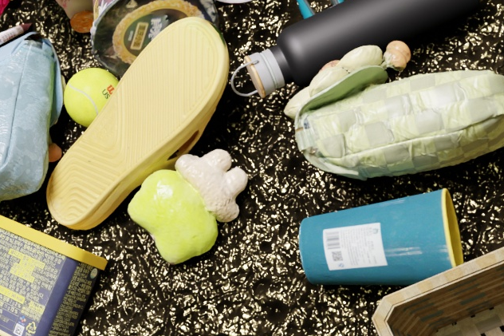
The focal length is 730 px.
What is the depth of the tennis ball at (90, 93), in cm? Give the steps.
Opposite edges: (107, 70), (71, 118)
Physical span ≈ 6.5 cm
Span in the image = sqrt((107 - 71)^2 + (118 - 70)^2) = 60 px
Distance = focal length * physical span / span in the image = 730 * 6.5 / 60 = 79.1 cm
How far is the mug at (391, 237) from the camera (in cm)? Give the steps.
Opposite edges: (301, 262), (459, 228)
Physical span ≈ 13.5 cm
Span in the image = sqrt((459 - 301)^2 + (262 - 228)^2) = 162 px
Distance = focal length * physical span / span in the image = 730 * 13.5 / 162 = 60.8 cm
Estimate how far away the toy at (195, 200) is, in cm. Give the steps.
Opposite edges: (155, 246), (246, 173)
Physical span ≈ 11.2 cm
Span in the image = sqrt((246 - 155)^2 + (246 - 173)^2) = 117 px
Distance = focal length * physical span / span in the image = 730 * 11.2 / 117 = 69.9 cm
